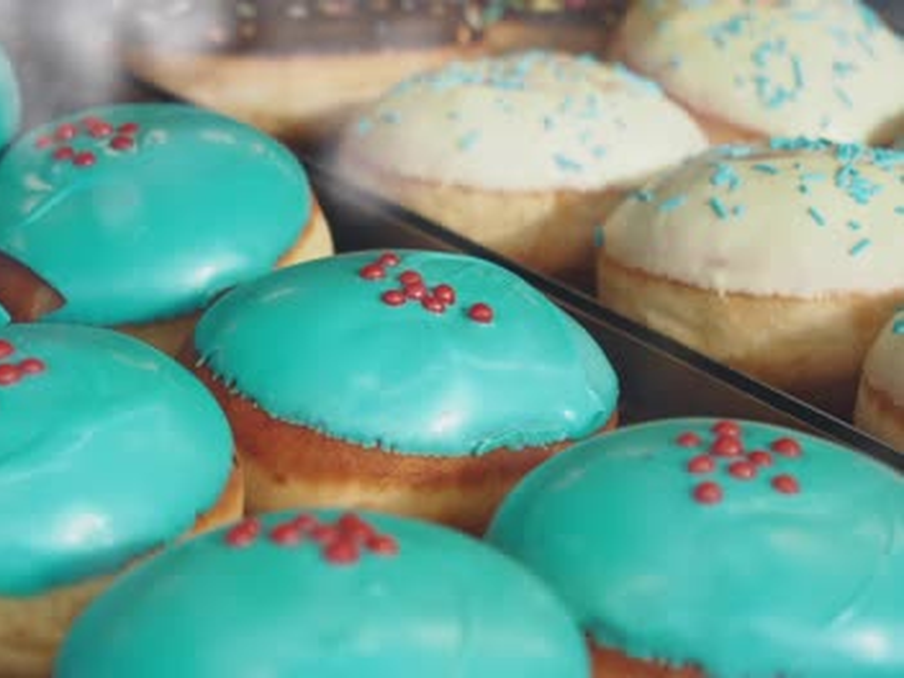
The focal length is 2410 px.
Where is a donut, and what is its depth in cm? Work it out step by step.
Position in the image: (399, 381)
Endpoints: (199, 376), (615, 391)
Size in pixels = √((615 - 199)² + (391 - 376)²) = 416 px
Actual size ≈ 8.5 cm
Depth = focal length × actual size / size in pixels = 2410 × 8.5 / 416 = 49.2 cm
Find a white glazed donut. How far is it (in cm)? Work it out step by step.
Position in the image: (520, 150)
Endpoints: (342, 155), (704, 145)
Size in pixels = √((704 - 342)² + (155 - 145)²) = 362 px
Actual size ≈ 9.4 cm
Depth = focal length × actual size / size in pixels = 2410 × 9.4 / 362 = 62.6 cm
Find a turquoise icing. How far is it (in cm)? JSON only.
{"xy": [11, 463], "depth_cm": 44.4}
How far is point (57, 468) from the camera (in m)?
0.445
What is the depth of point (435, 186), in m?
0.620
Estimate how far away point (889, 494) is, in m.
0.446
